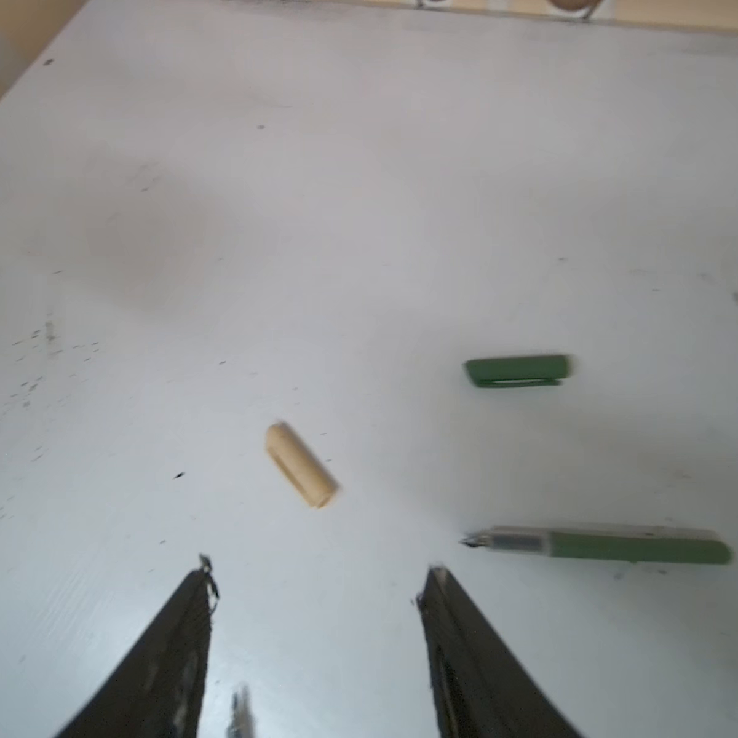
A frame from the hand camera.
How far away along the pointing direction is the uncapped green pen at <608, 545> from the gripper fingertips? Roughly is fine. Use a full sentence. Along the tool axis, the uncapped green pen at <608, 545> sits beyond the tool tip by 85 millimetres.
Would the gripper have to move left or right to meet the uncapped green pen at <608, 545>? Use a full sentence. In the photo, the uncapped green pen at <608, 545> is found to the right of the gripper.
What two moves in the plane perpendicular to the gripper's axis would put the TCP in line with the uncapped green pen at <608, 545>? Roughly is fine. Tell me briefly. It's 150 millimetres right and 87 millimetres down.
